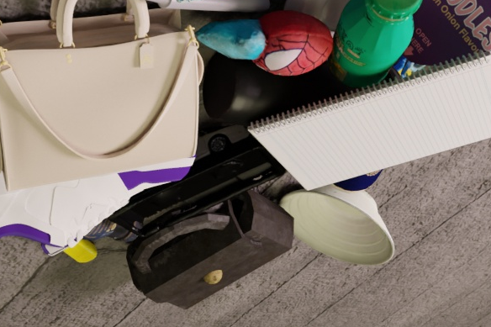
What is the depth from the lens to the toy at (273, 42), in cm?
72.3
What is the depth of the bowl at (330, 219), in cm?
110.3
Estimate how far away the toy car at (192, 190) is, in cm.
88.2
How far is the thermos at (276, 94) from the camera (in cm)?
83.0
